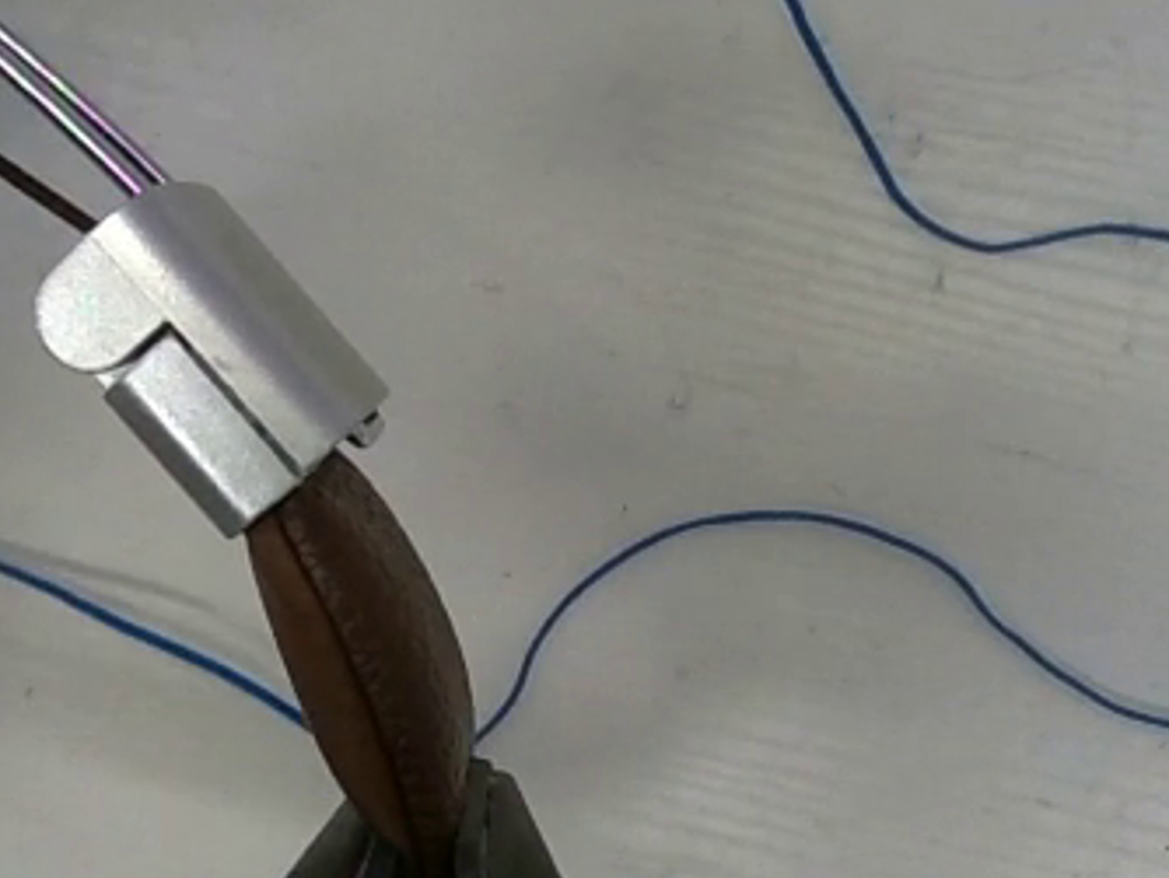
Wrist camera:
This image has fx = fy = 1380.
[INFO] the silver bracket located at (211, 351) width, estimated: 2.4 centimetres
